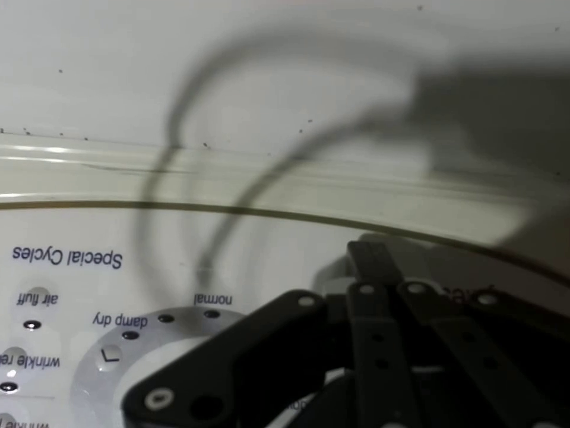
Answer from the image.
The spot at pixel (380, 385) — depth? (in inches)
Approximately 3.2 inches
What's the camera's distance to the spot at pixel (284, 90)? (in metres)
Approximately 0.164 metres
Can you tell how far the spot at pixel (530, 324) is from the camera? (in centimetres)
Approximately 10.8 centimetres
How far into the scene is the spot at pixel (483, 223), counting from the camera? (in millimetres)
Approximately 184 millimetres
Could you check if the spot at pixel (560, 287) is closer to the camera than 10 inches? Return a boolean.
True
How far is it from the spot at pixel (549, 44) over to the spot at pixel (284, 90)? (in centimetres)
Approximately 9.2 centimetres
